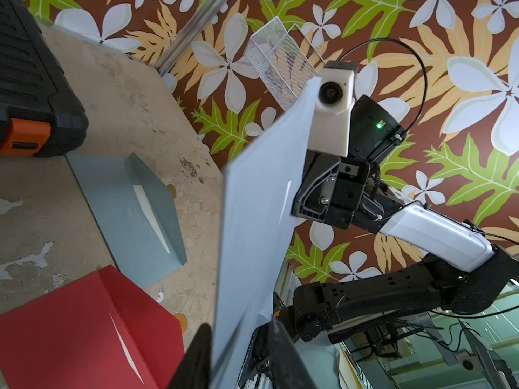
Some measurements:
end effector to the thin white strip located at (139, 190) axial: 0.333 metres
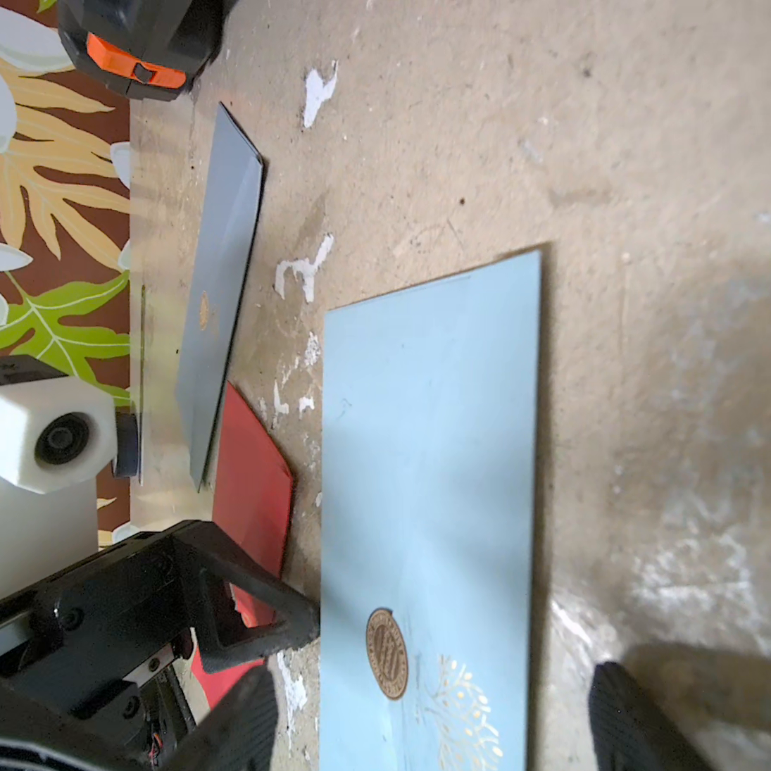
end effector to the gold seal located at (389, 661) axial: 0.046 metres
